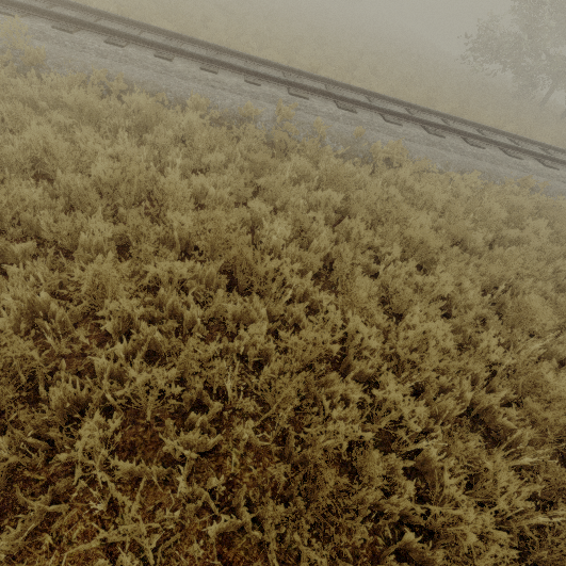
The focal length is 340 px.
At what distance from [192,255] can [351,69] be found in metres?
14.9

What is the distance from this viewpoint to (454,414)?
3577 mm

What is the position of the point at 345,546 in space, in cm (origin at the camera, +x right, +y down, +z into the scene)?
(50, 212, 264)

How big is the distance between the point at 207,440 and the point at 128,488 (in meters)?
0.68

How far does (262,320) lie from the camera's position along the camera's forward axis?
12.8 ft

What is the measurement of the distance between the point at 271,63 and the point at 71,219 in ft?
28.2

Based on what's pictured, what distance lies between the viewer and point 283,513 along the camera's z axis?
2400 millimetres

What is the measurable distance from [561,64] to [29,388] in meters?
27.6

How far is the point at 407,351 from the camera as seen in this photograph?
4.04 meters

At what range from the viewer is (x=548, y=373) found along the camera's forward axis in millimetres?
3965

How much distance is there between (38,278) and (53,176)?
7.53 feet

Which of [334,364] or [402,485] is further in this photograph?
[334,364]

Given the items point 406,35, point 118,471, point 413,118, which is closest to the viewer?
point 118,471

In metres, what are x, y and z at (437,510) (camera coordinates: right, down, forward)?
(1.20, 1.77, 2.59)

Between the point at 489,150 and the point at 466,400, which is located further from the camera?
the point at 489,150

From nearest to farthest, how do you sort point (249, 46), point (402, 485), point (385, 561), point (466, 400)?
point (385, 561) < point (402, 485) < point (466, 400) < point (249, 46)

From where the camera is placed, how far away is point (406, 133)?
31.7 feet

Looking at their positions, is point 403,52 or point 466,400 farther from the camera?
point 403,52

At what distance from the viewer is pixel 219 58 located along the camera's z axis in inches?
379

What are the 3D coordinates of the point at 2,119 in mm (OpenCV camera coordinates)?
(-4595, -2651, 5605)

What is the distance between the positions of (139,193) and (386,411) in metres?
4.58

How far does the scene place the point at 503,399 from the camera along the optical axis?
4.15 metres
